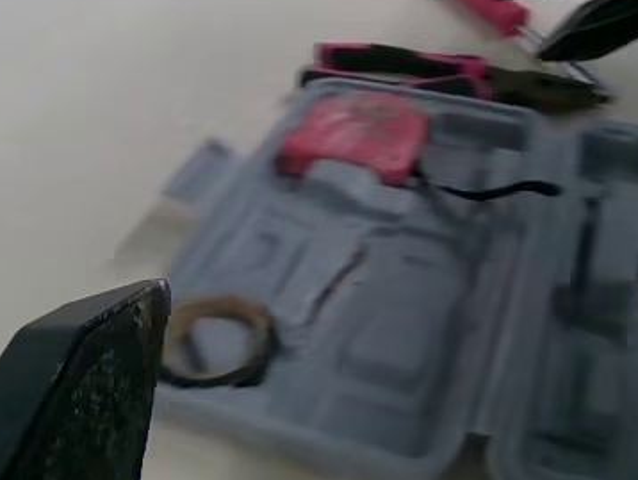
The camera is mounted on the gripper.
Q: what is distance of the surface at (x=309, y=341) to the camera
[1] 13.6 cm [2] 44.4 cm [3] 24.6 cm
A: 3
Q: whats closer to the camera the surface at (x=526, y=111) or the surface at (x=633, y=477)
[1] the surface at (x=526, y=111) [2] the surface at (x=633, y=477)
A: 2
Q: Estimate the camera's range to the surface at (x=357, y=157).
[1] 31.2 cm [2] 50.0 cm
A: 1
Q: What is the distance between the surface at (x=601, y=211) and the surface at (x=453, y=248), measured point to point?
[1] 20.4 cm [2] 11.2 cm [3] 6.2 cm
A: 3
Q: Checking: how far is the surface at (x=309, y=341) from the surface at (x=633, y=477)?
[1] 10.9 cm [2] 6.5 cm
A: 1
